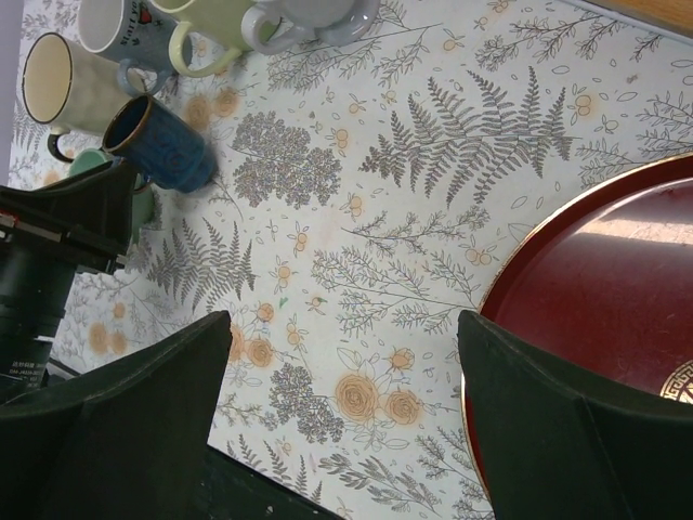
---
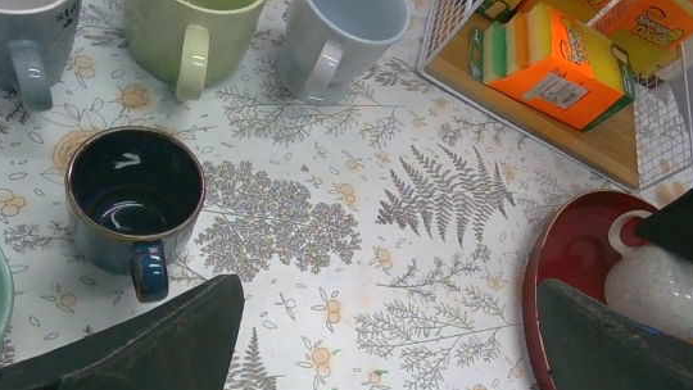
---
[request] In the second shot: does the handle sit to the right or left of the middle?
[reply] left
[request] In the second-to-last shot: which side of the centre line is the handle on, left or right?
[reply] left
